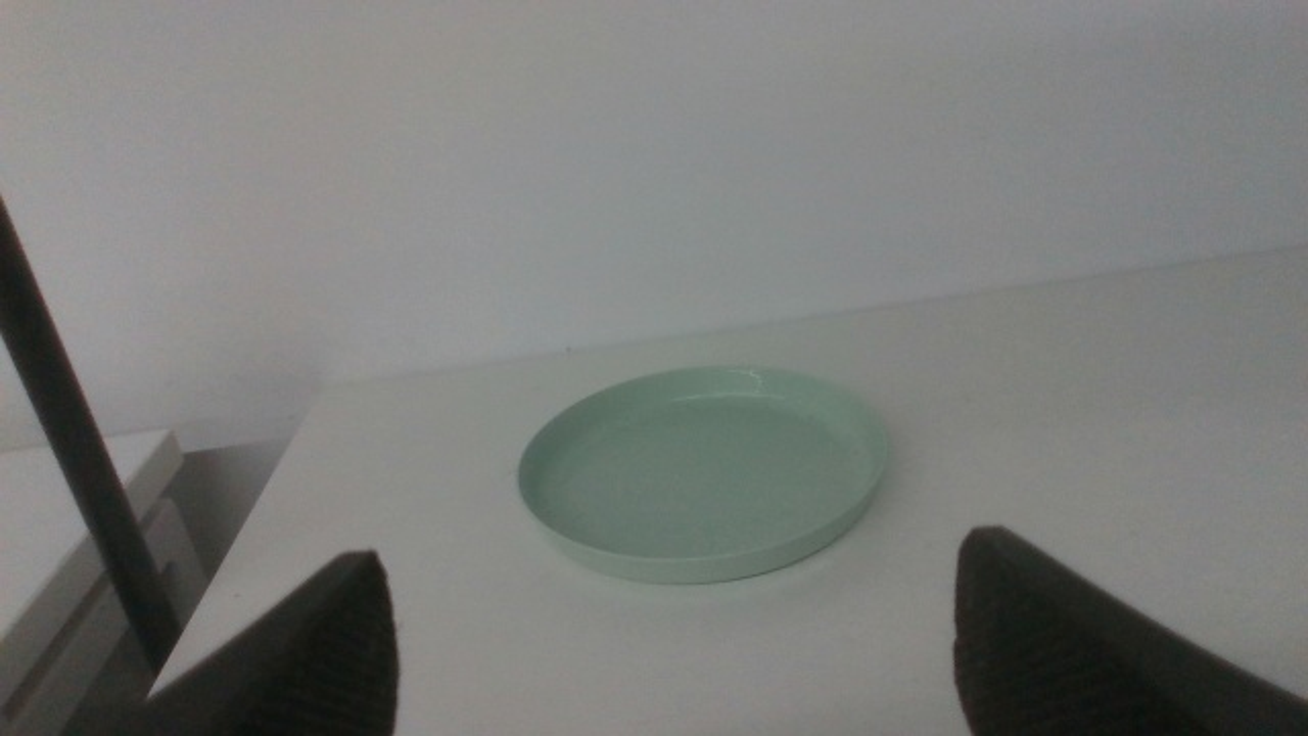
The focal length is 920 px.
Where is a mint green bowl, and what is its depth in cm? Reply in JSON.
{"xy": [697, 477], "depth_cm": 46.3}
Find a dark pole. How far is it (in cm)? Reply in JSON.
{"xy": [33, 344], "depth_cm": 37.0}
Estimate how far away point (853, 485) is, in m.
0.437
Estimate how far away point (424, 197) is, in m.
0.584
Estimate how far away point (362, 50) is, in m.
0.543
